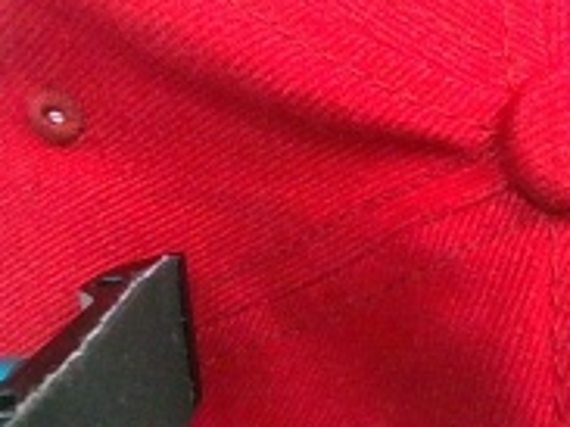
What's the distance to point (372, 232) from the camera position? Tell me briefly.
Answer: 0.095 m, roughly.
Please estimate how far point (135, 54) lies from point (387, 310). Tell me briefly.
Answer: About 0.049 m, straight-line.
camera to point (422, 275) distance pls
Tell me briefly.
Answer: I'd estimate 0.093 m.
How far is point (135, 54) from where the picture was taken? Tell me briefly.
Answer: Point (135, 54) sits about 0.099 m away.
Estimate the distance between the camera and point (387, 310). Tell me briefly.
Answer: Roughly 0.096 m.
what is distance of point (369, 222) to the camera
Tell me briefly.
Answer: That's 0.095 m.
